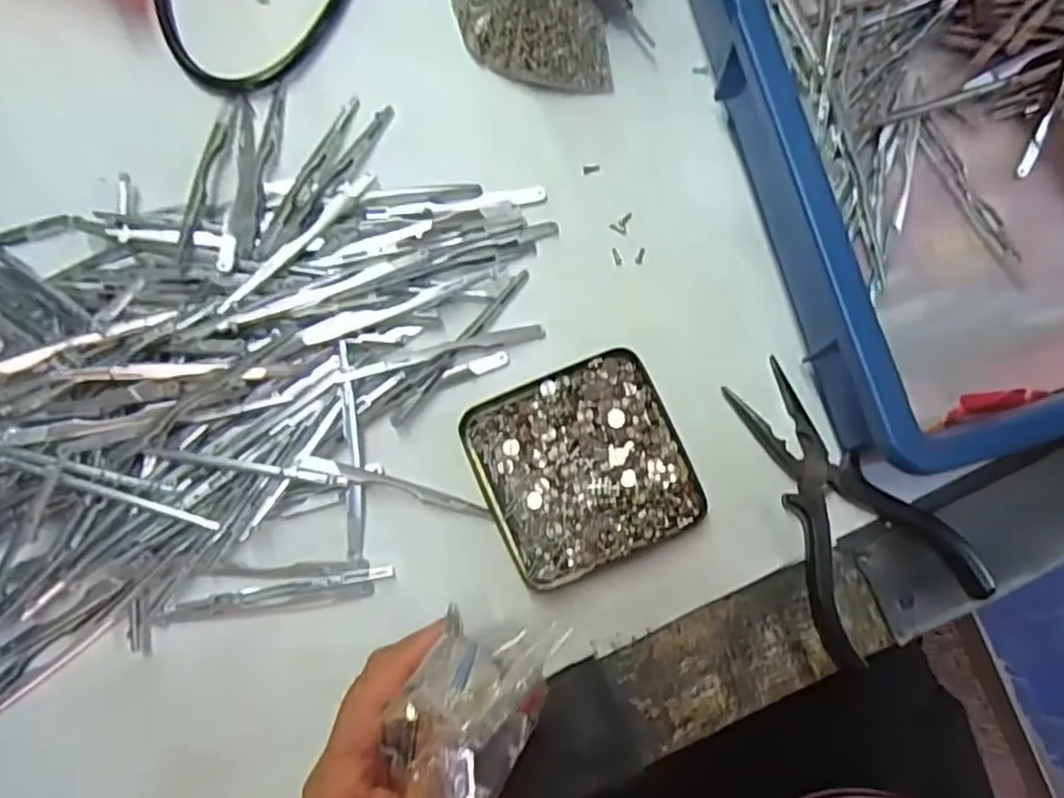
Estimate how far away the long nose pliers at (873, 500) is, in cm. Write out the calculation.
Opposite edges: (723, 389), (995, 590)
Actual size across the view ≈ 16.9 cm
Size in the image = √((995 − 723)² + (590 − 389)²) = 338 px
Focal length ≈ 670 px
Depth = focal length × actual size ÷ size in the image = 670 × 16.9 ÷ 338 = 33.5 cm
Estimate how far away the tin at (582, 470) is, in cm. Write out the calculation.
Opposite edges: (489, 510), (674, 427)
Actual size across the view ≈ 10.1 cm
Size in the image = √((674 − 489)² + (510 − 427)²) = 203 px
Depth = focal length × actual size ÷ size in the image = 670 × 10.1 ÷ 203 = 33.3 cm
